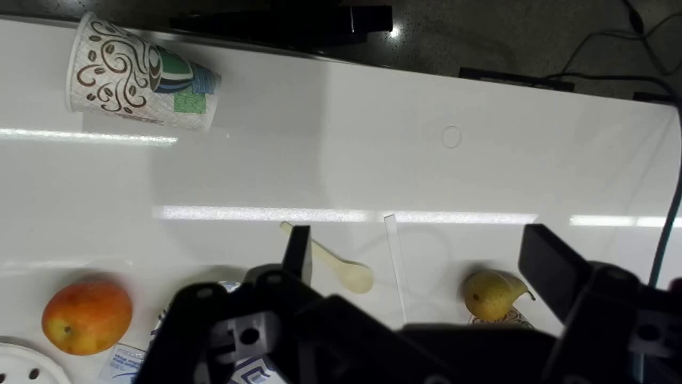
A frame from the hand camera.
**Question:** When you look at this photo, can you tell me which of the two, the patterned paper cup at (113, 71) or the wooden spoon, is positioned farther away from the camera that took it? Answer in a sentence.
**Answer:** Of the patterned paper cup at (113, 71) and the wooden spoon, the one farther from the camera is the wooden spoon.

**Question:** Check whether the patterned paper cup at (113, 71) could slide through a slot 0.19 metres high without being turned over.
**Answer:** yes

